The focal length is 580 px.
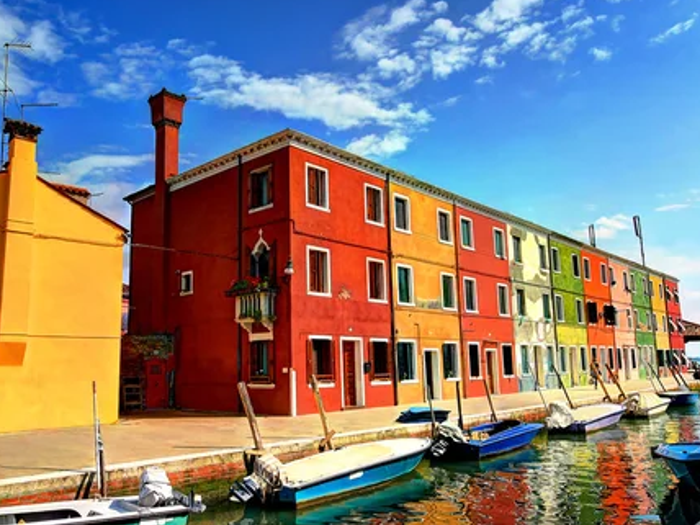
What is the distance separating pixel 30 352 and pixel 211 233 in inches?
308

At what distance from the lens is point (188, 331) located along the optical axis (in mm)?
20501

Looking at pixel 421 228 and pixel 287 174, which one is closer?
pixel 287 174

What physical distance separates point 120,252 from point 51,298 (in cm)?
232

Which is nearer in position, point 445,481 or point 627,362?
point 445,481

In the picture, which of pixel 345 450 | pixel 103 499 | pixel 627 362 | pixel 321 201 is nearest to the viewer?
pixel 103 499

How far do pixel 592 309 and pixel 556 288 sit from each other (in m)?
4.96

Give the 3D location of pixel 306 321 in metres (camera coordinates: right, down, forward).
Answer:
(-1.34, 1.81, 17.91)

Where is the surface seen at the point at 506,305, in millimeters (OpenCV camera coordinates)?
(7534, 2061, 28561)

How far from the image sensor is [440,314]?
23.8 metres

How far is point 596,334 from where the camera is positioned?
36725mm

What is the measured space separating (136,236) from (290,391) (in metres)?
11.1

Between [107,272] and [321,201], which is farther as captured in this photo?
[321,201]

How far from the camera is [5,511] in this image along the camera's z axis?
7.08m

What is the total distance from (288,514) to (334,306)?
1010 centimetres

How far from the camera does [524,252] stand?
31.0 meters

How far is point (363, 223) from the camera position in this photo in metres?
20.8

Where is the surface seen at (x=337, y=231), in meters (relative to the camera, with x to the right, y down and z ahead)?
(-0.42, -1.04, 19.68)

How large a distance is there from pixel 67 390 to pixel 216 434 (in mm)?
4552

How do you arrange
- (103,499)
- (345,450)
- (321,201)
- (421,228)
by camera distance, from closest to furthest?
(103,499) < (345,450) < (321,201) < (421,228)

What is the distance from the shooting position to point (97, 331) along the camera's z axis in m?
15.5

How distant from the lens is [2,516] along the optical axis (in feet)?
23.5

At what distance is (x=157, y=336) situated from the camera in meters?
20.4
